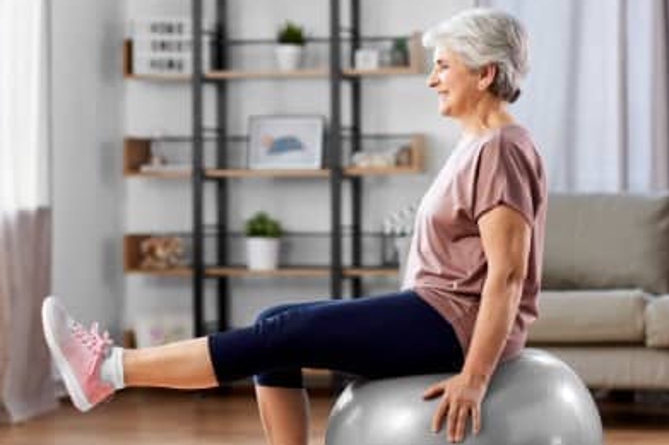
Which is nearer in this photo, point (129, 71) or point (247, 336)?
point (247, 336)

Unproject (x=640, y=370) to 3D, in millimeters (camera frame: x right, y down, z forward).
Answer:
(993, 480, 5458)

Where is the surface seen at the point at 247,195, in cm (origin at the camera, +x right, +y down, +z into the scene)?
(-36, -11, 701)

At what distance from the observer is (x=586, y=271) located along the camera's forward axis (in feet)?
19.8

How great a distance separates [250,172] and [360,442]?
351 centimetres

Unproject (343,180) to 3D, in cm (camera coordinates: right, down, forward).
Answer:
(3, -17, 680)

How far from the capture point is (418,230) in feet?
10.9

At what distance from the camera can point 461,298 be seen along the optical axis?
3.22m

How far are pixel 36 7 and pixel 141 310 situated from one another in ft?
5.06

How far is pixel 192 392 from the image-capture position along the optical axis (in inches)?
261

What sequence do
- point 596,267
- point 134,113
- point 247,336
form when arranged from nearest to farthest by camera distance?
point 247,336
point 596,267
point 134,113

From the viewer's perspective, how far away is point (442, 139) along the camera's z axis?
678 cm

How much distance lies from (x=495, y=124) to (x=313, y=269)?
3.35m

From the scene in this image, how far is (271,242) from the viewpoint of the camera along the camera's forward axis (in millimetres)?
6661

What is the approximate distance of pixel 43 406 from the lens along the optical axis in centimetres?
604

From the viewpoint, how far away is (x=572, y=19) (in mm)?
6589

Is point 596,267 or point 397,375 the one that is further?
point 596,267

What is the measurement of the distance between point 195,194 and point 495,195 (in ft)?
11.9

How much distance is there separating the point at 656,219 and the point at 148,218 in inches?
86.0

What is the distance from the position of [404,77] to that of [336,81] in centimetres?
41

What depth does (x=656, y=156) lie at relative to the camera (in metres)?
6.50

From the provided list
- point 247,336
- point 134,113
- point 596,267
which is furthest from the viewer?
point 134,113

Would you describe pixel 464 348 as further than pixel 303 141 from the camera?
No
